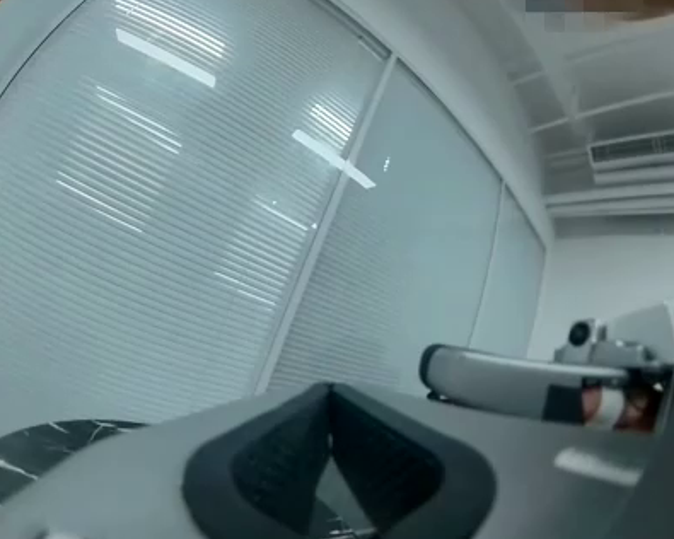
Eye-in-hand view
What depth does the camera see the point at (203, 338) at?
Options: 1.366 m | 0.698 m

0.698 m

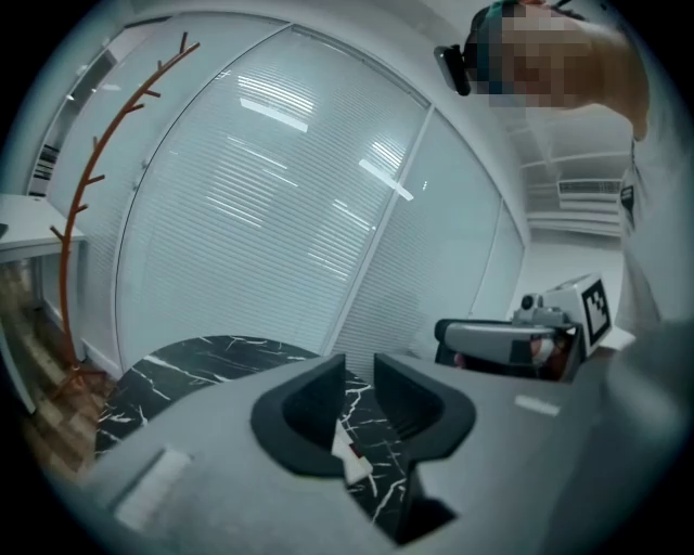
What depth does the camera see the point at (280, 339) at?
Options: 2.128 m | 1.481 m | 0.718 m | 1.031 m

0.718 m

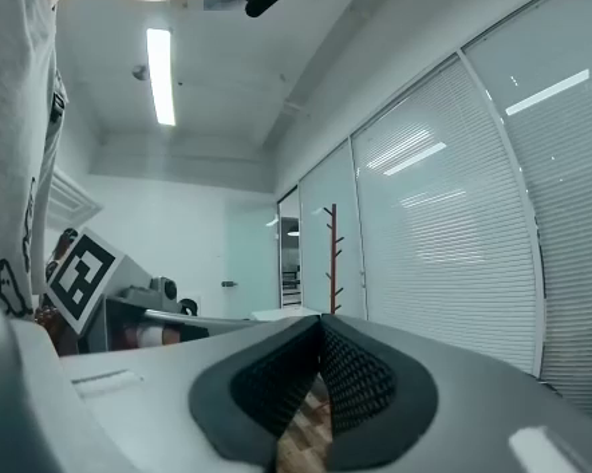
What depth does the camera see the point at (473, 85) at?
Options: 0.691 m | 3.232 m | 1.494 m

0.691 m

